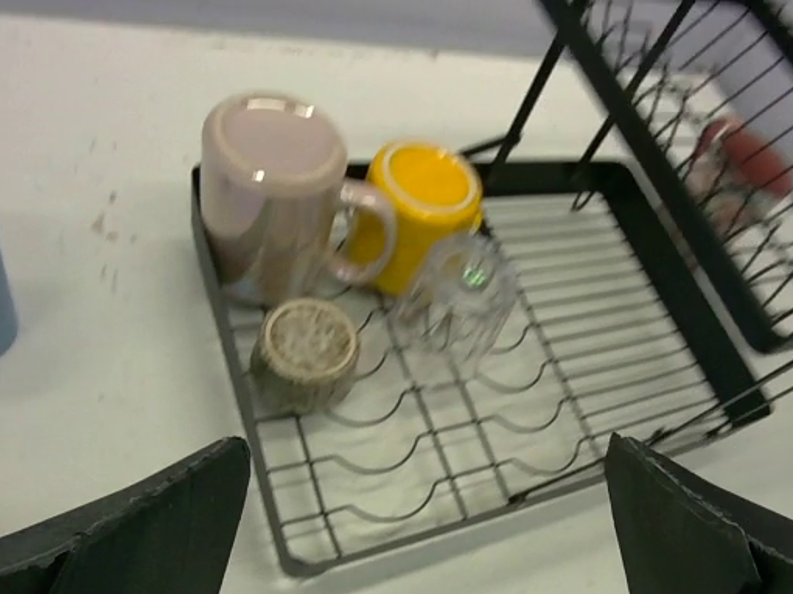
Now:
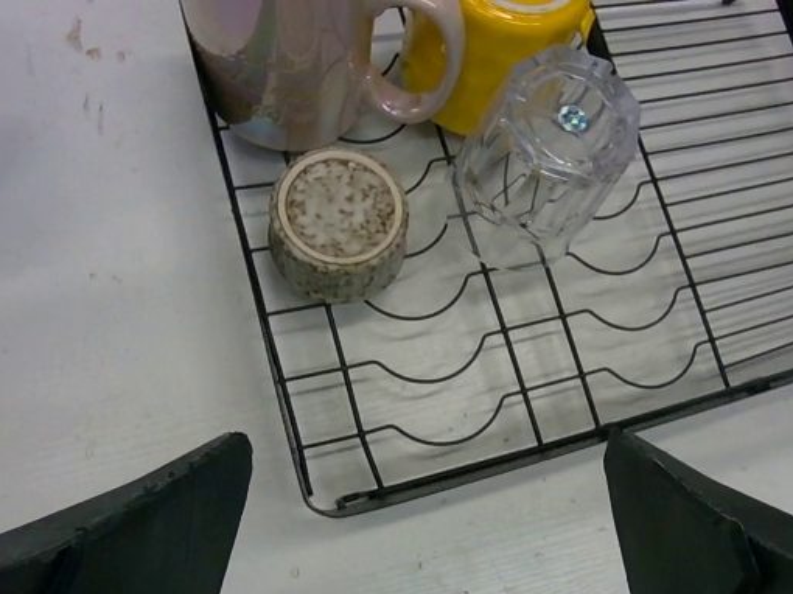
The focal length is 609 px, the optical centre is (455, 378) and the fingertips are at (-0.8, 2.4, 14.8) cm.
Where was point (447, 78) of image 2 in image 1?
[385, 252]
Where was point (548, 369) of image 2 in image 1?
[467, 465]
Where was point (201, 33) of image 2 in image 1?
[216, 222]
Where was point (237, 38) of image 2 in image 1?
[242, 224]
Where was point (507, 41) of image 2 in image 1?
[426, 229]
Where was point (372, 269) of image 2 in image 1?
[334, 382]
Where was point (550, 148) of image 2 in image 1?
[459, 298]
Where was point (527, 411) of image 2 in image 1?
[454, 497]
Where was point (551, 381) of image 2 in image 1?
[471, 470]
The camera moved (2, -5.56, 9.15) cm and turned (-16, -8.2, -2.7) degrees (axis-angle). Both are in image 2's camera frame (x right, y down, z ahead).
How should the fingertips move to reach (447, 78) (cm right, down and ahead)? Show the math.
Match in image 1: (385, 252)
Lens distortion: small
Corrected for the turn = (385, 252) rotated by (16, 8.2, 2.7) degrees = (481, 58)
Shift in x = 481 - 447 = 34 px
Pixels from centre = 481 - 455 = 26 px
Depth = (focal length · move right - pixels from centre · move ahead) / shift = (609 · 2 - 26 · 9.15) / 34 = (1218 - 237.9) / 34 = 980.1 / 34 = 28.8 cm
Right of the camera = (x - centre x) · depth / focal length = (447 - 455) · 28.8 / 609 = -0.4 cm
Down from the camera = (y - centre y) · depth / focal length = (78 - 378) · 28.8 / 609 = -14.2 cm
Offset = (right, down, depth) - fingertips = (-0.4, -14.2, 28.8) - (-0.8, 2.4, 14.8) = (0.4, -16.6, 14.0) cm
Between the fingers? no
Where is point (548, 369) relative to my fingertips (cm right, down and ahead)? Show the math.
Match in image 1: (467, 465)
Lens distortion: small
Corrected for the turn = (467, 465) rotated by (16, 8.2, 2.7) degrees = (555, 296)
Shift in y = 296 - 369 = -73 px
Pixels from centre = 296 - 378 = -82 px
Depth = (focal length · move down - pixels from centre · move ahead) / shift = (609 · (-5.56) - (-82) · 9.15) / (-73) = (-3386.04 - (-750.3)) / (-73) = -2635.74 / (-73) = 36.1 cm
Right of the camera = (x - centre x) · depth / focal length = (548 - 455) · 36.1 / 609 = 5.5 cm
Down from the camera = (y - centre y) · depth / focal length = (369 - 378) · 36.1 / 609 = -0.5 cm
Offset = (right, down, depth) - fingertips = (5.5, -0.5, 36.1) - (-0.8, 2.4, 14.8) = (6.3, -2.9, 21.3) cm
Between the fingers? no
